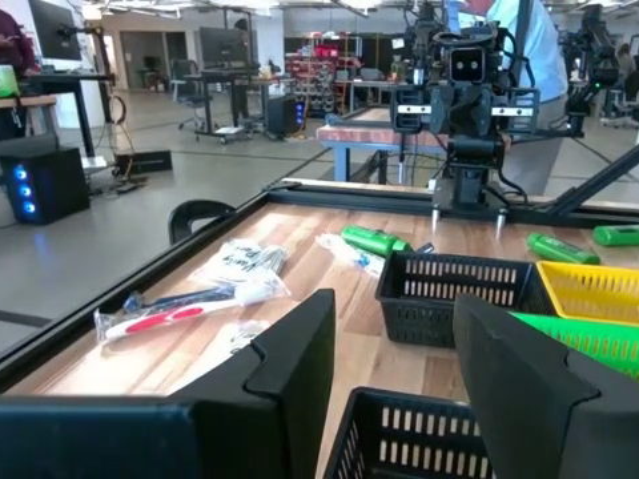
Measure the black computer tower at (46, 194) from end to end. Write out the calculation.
Real size ≈ 42.9 cm
Edges: (39, 155), (52, 221)
Size in the image = √((52 - 39)² + (221 - 155)²) = 67 px
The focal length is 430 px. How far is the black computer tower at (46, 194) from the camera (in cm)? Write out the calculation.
Depth = focal length × real size / size in the image = 430 × 42.9 / 67 = 275.3 cm
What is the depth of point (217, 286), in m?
0.48
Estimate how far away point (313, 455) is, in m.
0.08
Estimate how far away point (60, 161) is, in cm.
290.3
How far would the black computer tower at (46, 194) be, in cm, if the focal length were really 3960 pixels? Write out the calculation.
Depth = focal length × real size / size in the image = 3960 × 42.9 / 67 = 2535.6 cm
